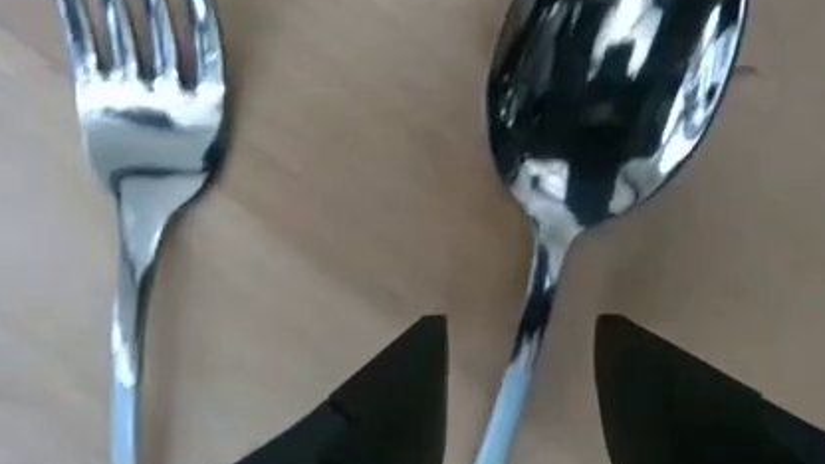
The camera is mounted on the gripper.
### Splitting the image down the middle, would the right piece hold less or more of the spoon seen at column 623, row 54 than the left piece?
More.

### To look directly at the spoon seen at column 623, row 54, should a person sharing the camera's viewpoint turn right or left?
Right.

